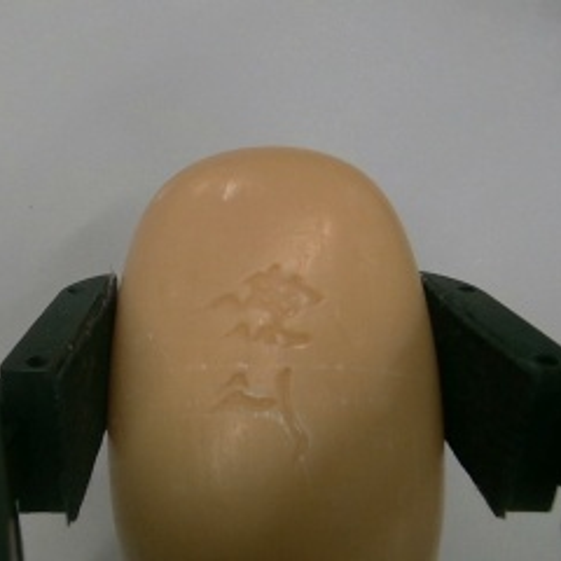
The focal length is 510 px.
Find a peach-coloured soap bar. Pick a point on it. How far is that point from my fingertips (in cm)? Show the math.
Where the fingertips would meet: at (256, 309), depth ≈ 11.2 cm
Peach-coloured soap bar: at (276, 442), depth ≈ 6.7 cm
Ahead = object depth - fingertip depth = 6.7 - 11.2 = -4.5 cm
Right of the fingertips ≈ -0.2 cm
Down from the fingertips ≈ 1.5 cm
Total distance = √(ahead² + right² + down²) = √((-4.5)² + (-0.2)² + 1.5²) = 4.7 cm
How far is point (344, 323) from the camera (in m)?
0.07
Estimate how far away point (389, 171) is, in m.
0.17
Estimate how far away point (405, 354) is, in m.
0.08
